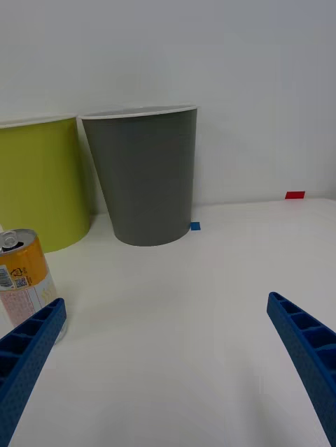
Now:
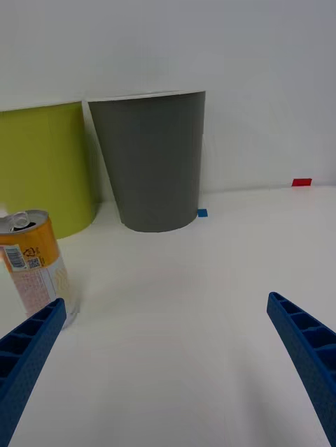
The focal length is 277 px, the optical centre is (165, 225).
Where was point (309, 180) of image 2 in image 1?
[302, 193]
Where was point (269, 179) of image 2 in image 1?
[262, 192]
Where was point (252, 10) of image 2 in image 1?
[243, 30]
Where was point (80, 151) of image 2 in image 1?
[74, 165]
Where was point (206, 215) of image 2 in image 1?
[199, 228]
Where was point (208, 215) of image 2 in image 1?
[201, 228]
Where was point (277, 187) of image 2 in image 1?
[271, 200]
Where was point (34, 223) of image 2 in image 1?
[22, 243]
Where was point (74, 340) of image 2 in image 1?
[61, 358]
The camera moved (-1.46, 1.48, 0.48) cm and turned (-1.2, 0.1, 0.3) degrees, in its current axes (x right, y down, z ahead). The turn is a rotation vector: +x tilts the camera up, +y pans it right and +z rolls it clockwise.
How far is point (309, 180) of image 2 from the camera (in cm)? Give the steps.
Match in image 1: (302, 193)
Lens distortion: small
With the camera's turn undone = (302, 193) rotated by (1.2, -0.1, -0.3) degrees = (302, 186)
Disparity in x = 302 - 309 = -7 px, too small to triangulate
Depth ≈ 64.4 cm
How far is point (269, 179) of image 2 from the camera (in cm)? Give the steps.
Match in image 1: (262, 192)
Lens distortion: small
With the camera's turn undone = (262, 192) rotated by (1.2, -0.1, -0.3) degrees = (262, 186)
Disparity in x = 262 - 269 = -7 px, too small to triangulate
Depth ≈ 64.2 cm
